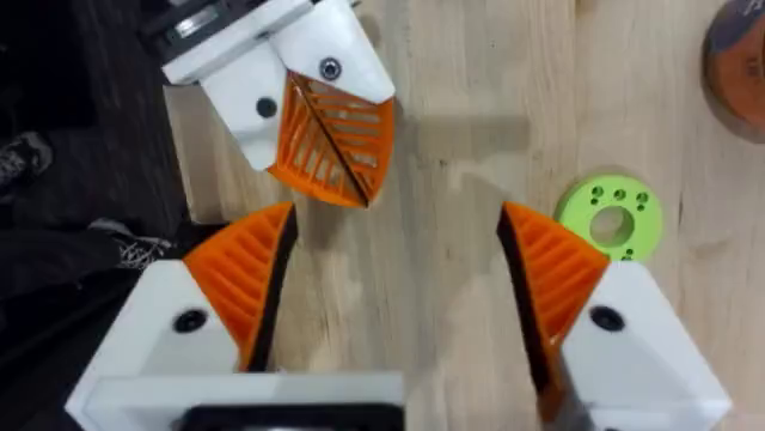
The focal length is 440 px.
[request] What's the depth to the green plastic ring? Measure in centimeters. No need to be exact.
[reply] 38 cm
